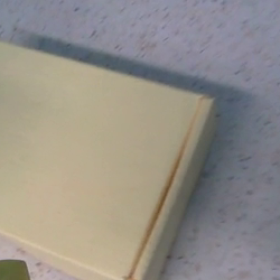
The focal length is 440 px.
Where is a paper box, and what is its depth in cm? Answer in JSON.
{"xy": [53, 159], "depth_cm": 22.9}
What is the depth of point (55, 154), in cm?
23.0
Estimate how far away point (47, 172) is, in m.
0.23
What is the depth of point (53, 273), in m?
0.25
